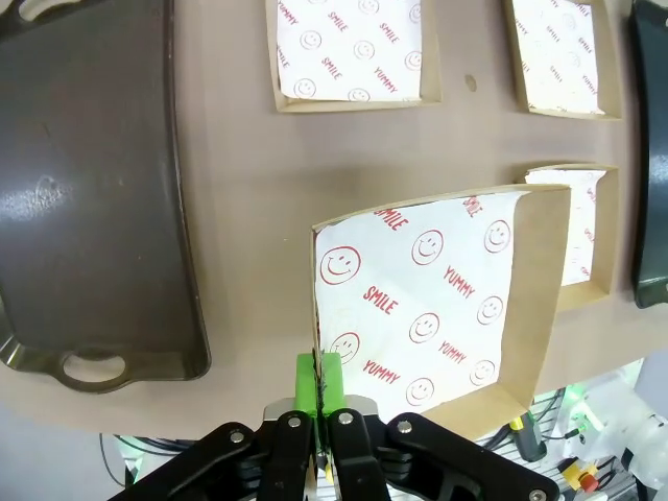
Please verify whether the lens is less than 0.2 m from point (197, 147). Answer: No
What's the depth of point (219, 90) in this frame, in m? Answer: It's 0.29 m away.
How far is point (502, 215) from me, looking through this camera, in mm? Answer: I'd estimate 169 mm.
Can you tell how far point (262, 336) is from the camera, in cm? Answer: The camera is 35 cm from point (262, 336).
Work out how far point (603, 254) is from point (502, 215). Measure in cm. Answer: Roughly 29 cm in a straight line.
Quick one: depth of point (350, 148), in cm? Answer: Point (350, 148) sits about 31 cm away.
